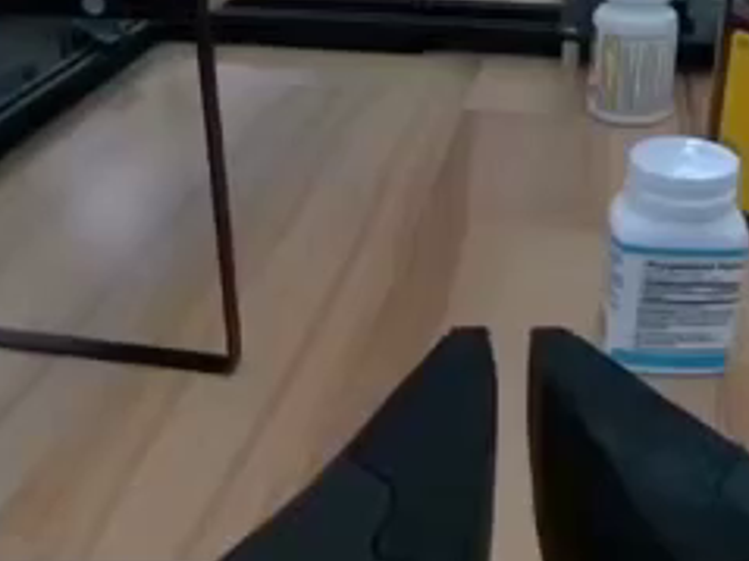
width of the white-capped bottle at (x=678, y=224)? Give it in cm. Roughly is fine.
5 cm
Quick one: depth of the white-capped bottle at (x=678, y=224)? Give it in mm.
360 mm
